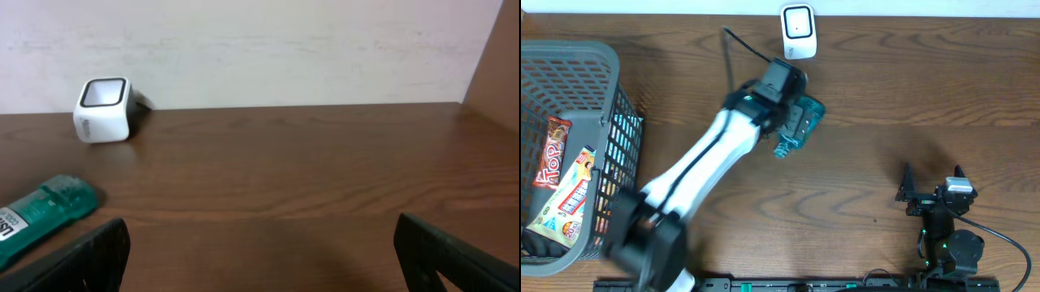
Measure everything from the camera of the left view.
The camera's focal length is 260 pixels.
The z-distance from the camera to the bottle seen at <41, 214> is 28.3 centimeters.
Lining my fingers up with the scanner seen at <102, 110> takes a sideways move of 26.6 centimeters to the left.
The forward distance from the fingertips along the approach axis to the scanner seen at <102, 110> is 35.7 centimeters.
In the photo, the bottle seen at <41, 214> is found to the left of the gripper.
